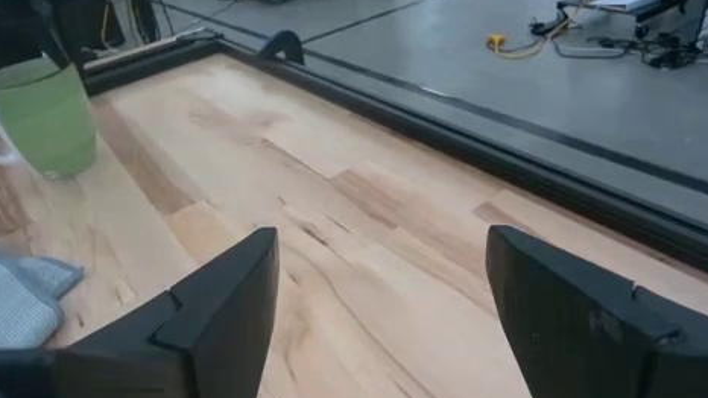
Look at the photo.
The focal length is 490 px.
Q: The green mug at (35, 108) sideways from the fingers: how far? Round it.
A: 29 centimeters to the left.
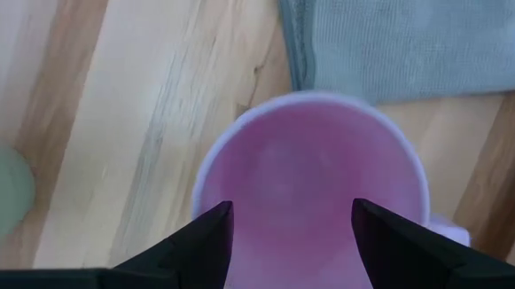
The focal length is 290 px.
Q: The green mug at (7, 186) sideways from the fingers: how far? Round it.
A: 15 centimeters to the left.
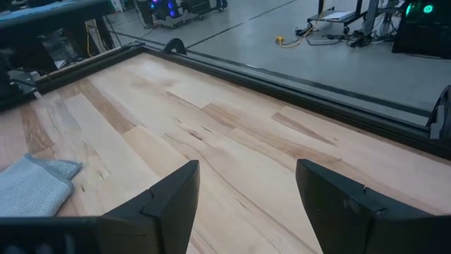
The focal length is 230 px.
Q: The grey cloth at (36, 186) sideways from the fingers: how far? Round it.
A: 26 centimeters to the left.
